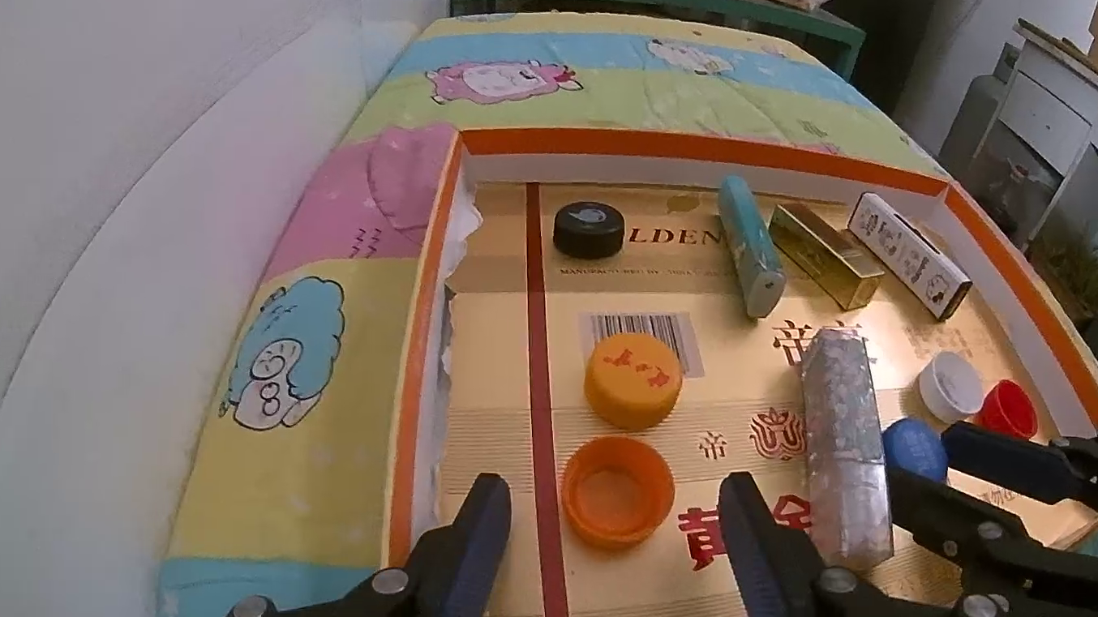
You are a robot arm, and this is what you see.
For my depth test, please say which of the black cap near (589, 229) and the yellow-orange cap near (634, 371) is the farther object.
The black cap sits farther back.
